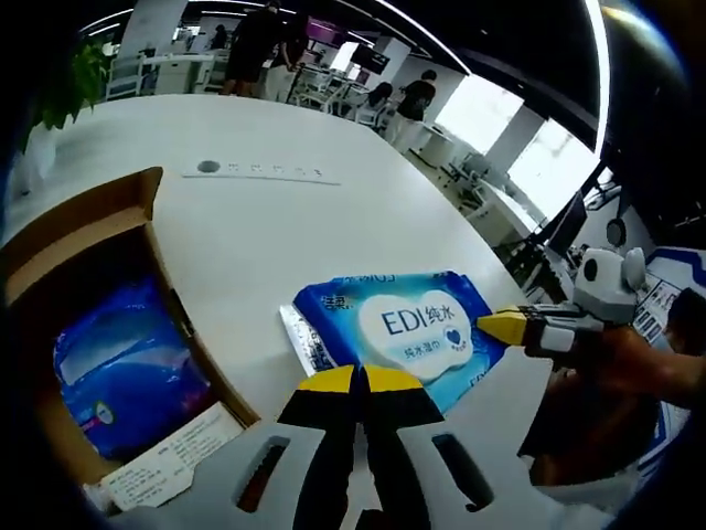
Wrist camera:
distance camera to the point at [260, 128]: 1.5 ft.
distance camera to the point at [510, 117]: 11.2 ft.
distance camera to the point at [400, 76]: 15.9 ft.
distance camera to the point at [384, 257]: 1.1 ft.
distance camera to the point at [534, 172]: 11.0 ft.
